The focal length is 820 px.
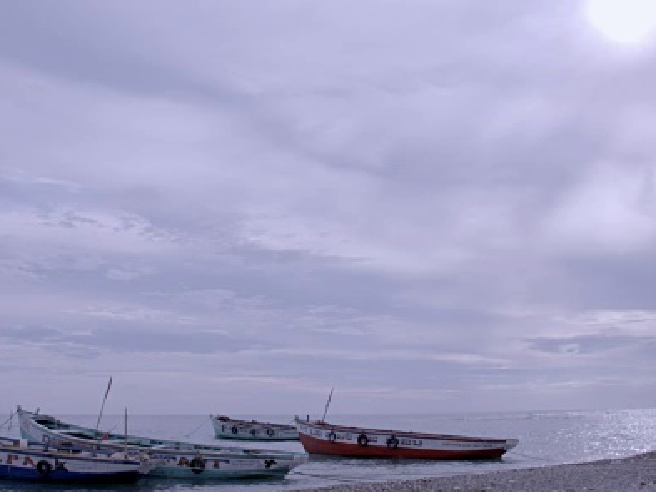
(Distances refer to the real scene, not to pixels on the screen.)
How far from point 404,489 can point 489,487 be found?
2136mm

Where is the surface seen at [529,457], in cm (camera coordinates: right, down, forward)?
(1391, 1466, 5798)

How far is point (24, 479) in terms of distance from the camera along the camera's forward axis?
3283 cm

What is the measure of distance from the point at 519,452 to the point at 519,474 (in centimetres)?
4056

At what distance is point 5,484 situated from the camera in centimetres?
3317

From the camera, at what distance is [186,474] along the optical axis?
35352 mm

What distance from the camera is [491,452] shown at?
51.4m

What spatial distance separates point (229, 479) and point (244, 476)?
68 centimetres

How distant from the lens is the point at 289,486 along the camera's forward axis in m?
34.8

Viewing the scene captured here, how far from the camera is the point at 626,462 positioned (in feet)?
97.8

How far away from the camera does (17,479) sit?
1298 inches

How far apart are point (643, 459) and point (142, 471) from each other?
63.8ft

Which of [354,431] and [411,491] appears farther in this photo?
[354,431]

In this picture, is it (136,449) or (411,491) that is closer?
(411,491)

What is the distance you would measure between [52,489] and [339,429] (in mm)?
23069

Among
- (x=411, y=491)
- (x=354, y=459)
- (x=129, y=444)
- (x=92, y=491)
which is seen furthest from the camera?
(x=354, y=459)

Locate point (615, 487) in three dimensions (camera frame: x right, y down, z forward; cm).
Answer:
(653, 553, 1927)

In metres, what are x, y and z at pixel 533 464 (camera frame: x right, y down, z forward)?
(12.16, 13.00, 49.88)

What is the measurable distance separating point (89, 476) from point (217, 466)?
6.03m

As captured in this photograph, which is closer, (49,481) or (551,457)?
(49,481)

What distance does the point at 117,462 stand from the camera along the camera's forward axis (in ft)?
105

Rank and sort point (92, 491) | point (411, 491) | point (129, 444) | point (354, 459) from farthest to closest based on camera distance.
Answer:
point (354, 459) → point (129, 444) → point (92, 491) → point (411, 491)

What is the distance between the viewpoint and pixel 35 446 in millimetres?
35612
